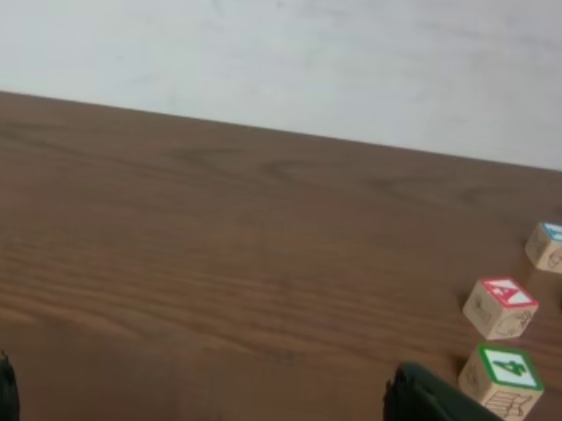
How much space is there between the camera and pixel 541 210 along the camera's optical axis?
569 mm

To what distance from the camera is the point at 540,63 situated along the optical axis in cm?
59.3

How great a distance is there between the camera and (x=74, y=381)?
0.277m

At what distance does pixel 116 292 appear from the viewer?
34.1 centimetres

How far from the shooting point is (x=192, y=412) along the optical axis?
0.279m

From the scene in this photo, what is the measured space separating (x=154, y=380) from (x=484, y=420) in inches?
9.74

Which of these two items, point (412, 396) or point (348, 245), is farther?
point (348, 245)

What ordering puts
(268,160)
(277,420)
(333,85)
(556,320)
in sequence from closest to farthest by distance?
(277,420), (556,320), (268,160), (333,85)

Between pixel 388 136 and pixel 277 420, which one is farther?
pixel 388 136

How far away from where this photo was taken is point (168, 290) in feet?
1.162

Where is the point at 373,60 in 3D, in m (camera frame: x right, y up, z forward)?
(0.098, 0.163, 0.580)

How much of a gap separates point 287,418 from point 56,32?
47.0 centimetres

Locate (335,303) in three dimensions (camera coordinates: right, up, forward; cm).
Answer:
(3.7, -6.6, 38.0)

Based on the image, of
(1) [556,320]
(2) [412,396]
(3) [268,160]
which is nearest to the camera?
(2) [412,396]

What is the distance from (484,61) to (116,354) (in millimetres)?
491

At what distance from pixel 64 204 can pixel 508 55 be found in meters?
0.478

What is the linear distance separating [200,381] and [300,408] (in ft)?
0.190

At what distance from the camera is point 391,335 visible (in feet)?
1.200

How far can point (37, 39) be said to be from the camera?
542mm

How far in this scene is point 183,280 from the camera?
0.365m

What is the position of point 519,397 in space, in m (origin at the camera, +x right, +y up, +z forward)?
(0.130, -0.104, 0.310)

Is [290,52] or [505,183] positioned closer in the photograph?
[290,52]

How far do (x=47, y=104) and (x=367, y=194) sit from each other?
36.8 centimetres
